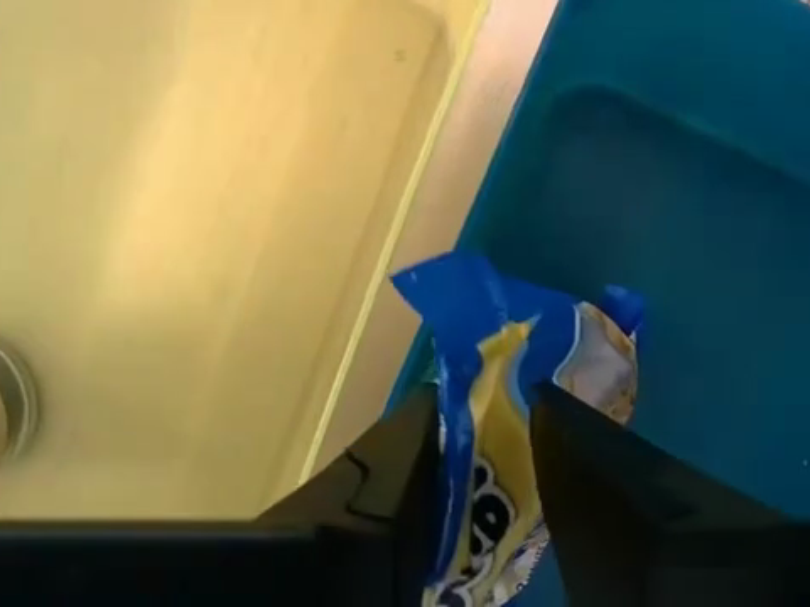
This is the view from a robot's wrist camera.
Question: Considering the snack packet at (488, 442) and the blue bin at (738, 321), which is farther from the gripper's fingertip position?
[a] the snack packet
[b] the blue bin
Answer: b

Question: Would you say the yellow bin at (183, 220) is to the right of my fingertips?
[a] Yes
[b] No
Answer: b

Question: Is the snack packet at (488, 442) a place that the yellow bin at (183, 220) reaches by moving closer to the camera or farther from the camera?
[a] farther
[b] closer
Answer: b

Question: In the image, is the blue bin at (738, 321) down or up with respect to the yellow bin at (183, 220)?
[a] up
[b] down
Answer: b

